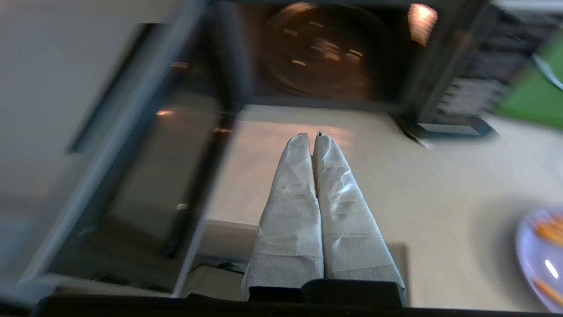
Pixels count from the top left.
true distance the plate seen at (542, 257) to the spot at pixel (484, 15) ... 39.2 cm
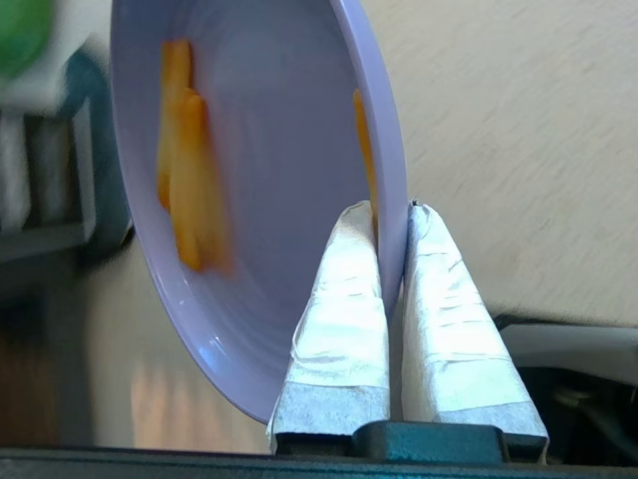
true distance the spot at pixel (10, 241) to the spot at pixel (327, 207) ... 25.6 cm
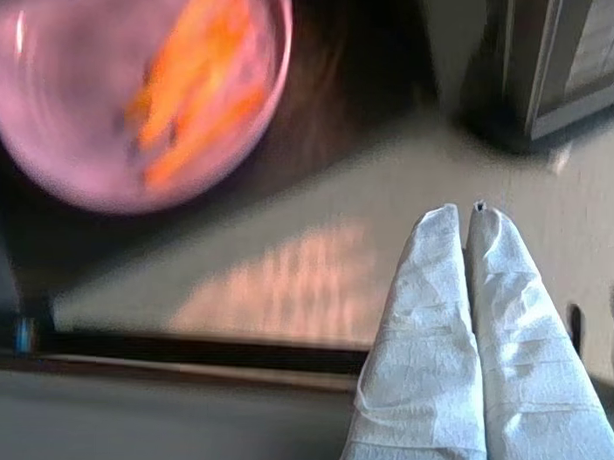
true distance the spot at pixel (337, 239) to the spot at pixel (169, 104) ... 14.2 cm
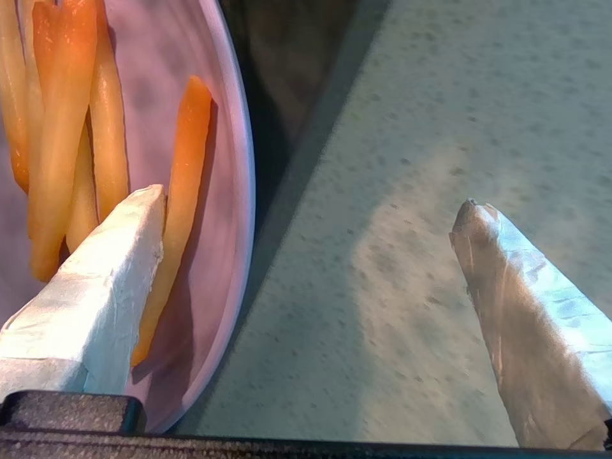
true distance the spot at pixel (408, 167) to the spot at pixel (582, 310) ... 7.9 cm
